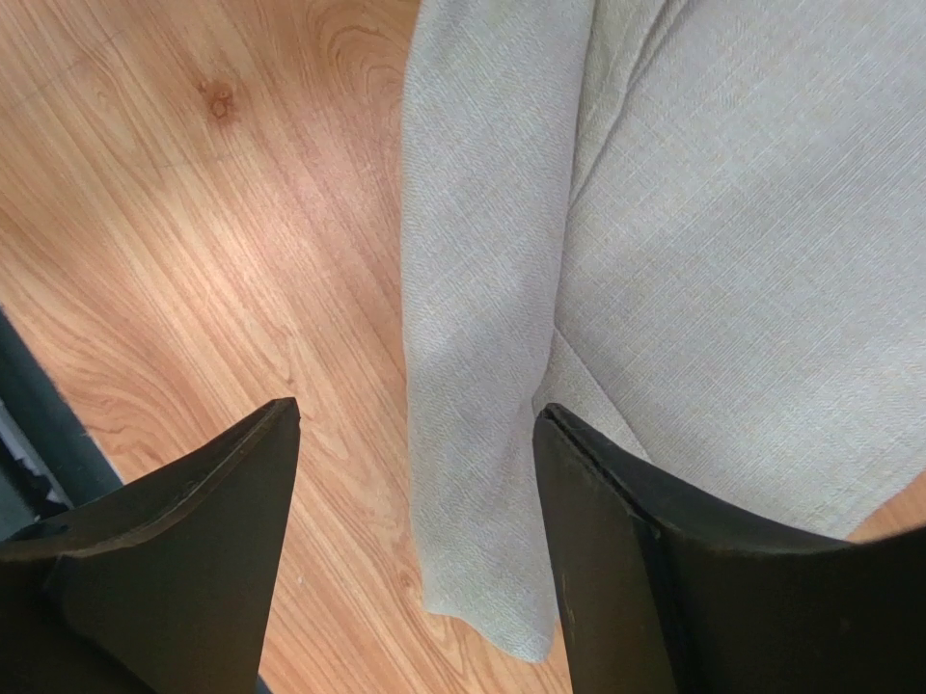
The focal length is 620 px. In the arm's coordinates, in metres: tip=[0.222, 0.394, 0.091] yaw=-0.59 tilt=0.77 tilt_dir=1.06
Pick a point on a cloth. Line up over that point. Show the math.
Cloth: at (721, 179)
Where the gripper would land: (429, 377)
Error right in the image ~ 0.096 m
Error up in the image ~ 0.065 m
Image right, in the arm's axes = (cos(yaw), sin(yaw)) = (cos(-0.59), sin(-0.59)) = (0.831, -0.556)
Image up, in the arm's axes = (-sin(yaw), cos(yaw)) = (0.556, 0.831)
Move = error right * image right + error up * image up = 0.096 * (0.831, -0.556) + 0.065 * (0.556, 0.831) = (0.116, 0.001) m
Target = tip + move = (0.222, 0.394) + (0.116, 0.001) = (0.338, 0.395) m
Length of the move = sqrt(0.116**2 + 0.001**2) = 0.116 m
Lined up before the move (within 0.02 m)? 0.116 >= 0.02, so no
